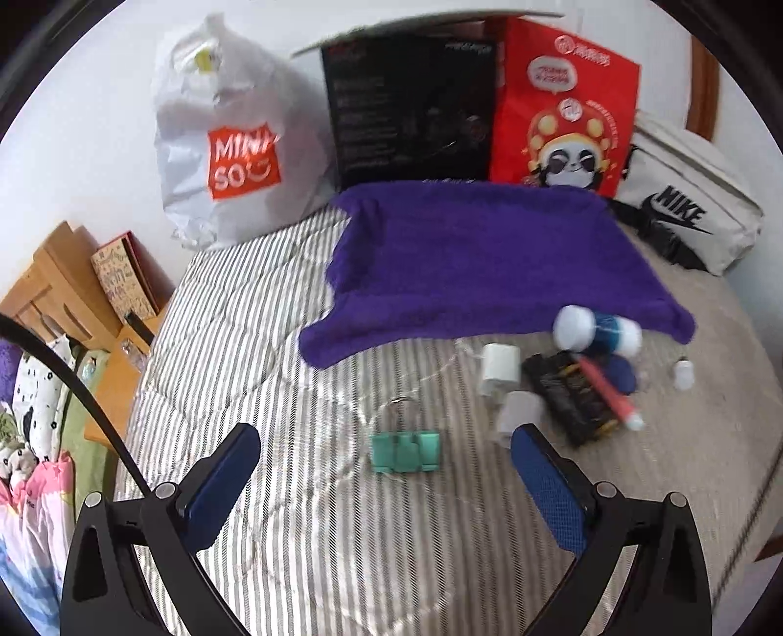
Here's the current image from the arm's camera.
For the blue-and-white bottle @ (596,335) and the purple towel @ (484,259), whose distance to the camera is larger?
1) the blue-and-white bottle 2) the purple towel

2)

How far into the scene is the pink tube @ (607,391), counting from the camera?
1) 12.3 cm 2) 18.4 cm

2)

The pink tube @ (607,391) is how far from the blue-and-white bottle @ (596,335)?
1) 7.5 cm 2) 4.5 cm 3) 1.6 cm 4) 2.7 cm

2)

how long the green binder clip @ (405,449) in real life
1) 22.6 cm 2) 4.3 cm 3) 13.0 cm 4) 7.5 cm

2)

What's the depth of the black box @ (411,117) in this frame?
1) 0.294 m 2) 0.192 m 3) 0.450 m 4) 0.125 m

1)

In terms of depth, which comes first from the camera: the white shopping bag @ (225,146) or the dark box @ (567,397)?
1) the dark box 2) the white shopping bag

1)

